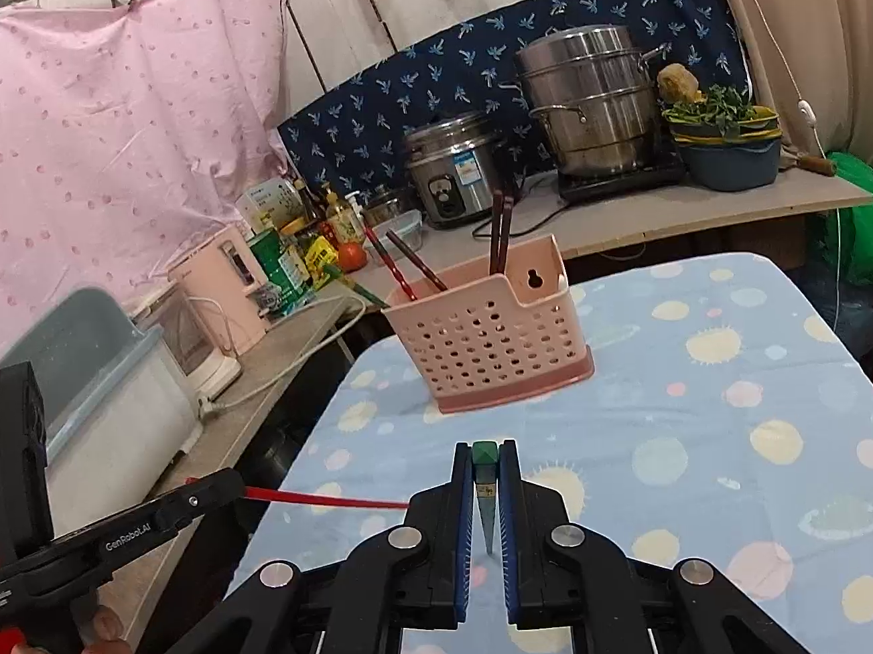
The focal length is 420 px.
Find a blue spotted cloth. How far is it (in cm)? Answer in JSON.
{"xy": [344, 141], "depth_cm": 115.1}
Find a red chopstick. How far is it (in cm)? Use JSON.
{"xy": [408, 286], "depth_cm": 45.2}
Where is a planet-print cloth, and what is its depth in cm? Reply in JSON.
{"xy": [724, 434], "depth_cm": 30.3}
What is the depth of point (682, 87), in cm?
71.4
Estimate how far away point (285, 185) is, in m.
1.195
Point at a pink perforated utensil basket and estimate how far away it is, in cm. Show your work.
Position in the image: (490, 341)
Endpoints: (411, 358), (573, 303)
Span in pixels = sqrt((573 - 411)^2 + (358 - 303)^2) = 171 px
True span ≈ 18.1 cm
Distance = focal length * true span / span in pixels = 420 * 18.1 / 171 = 44.5 cm
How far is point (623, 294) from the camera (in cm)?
54.1
